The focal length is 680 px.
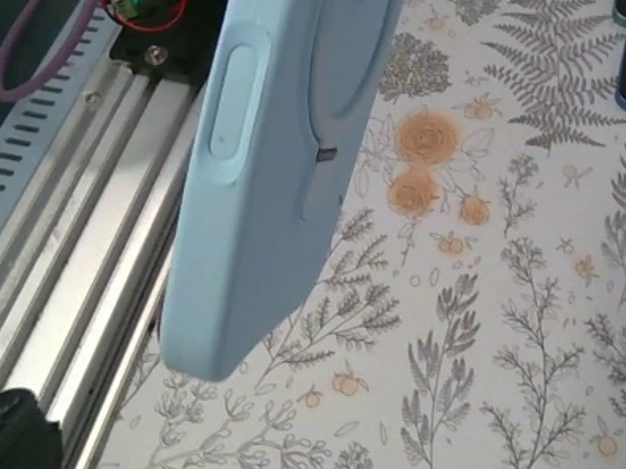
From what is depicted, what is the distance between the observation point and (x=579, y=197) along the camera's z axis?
39.6cm

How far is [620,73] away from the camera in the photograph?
423 millimetres

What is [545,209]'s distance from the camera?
39.5cm

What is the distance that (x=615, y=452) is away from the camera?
1.101ft

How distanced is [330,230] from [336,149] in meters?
0.026

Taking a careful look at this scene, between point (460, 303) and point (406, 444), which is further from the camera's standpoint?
point (460, 303)

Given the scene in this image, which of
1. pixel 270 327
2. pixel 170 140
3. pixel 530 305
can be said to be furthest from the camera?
pixel 170 140

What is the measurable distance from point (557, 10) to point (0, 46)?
1.274ft

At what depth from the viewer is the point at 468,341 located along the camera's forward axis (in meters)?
0.368

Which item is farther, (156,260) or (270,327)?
(156,260)

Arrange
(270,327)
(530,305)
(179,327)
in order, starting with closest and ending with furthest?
(179,327) < (270,327) < (530,305)

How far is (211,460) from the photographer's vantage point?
359 millimetres

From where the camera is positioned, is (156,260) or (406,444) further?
(156,260)

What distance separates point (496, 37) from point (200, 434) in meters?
0.315

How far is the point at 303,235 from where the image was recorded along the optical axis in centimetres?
15.1

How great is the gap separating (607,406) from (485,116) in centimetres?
18.8

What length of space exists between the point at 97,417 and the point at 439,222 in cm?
21.6

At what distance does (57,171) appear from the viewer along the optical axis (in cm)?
44.3

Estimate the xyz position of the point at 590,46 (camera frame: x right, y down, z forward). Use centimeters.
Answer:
(19.0, -12.8, 44.2)

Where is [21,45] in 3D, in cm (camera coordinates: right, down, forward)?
(-20.6, -13.5, 49.0)

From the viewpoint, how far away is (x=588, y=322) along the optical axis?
365mm

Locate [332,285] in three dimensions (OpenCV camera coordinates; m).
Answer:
(0.012, 0.029, 0.391)

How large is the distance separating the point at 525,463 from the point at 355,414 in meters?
0.088
